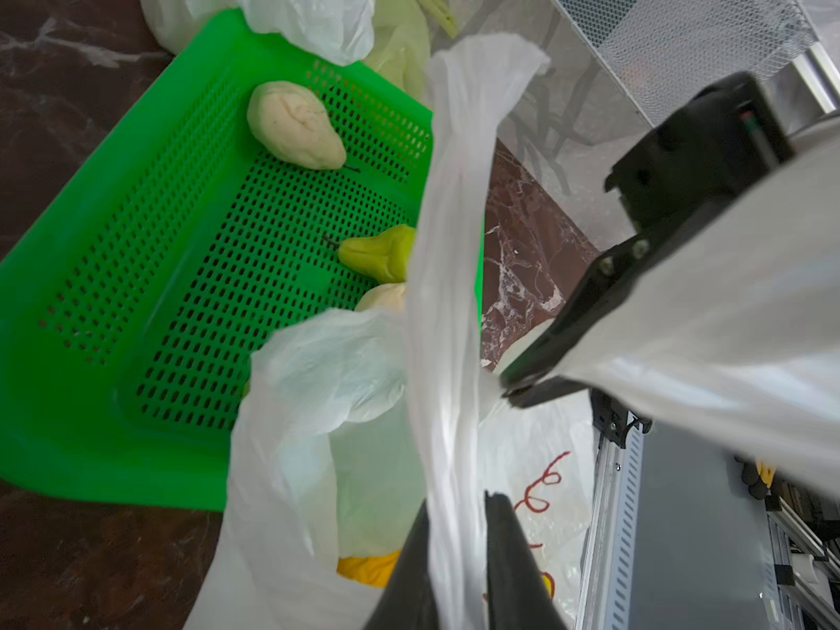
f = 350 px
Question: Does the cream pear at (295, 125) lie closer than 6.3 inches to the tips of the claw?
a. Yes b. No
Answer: b

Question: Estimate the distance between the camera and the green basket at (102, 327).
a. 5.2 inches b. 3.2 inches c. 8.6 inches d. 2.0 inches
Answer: c

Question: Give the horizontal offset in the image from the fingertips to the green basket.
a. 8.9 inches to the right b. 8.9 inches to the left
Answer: b

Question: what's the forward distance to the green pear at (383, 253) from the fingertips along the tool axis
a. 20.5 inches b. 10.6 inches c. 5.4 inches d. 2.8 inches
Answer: b

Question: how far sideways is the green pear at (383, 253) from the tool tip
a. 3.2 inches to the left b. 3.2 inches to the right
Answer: a

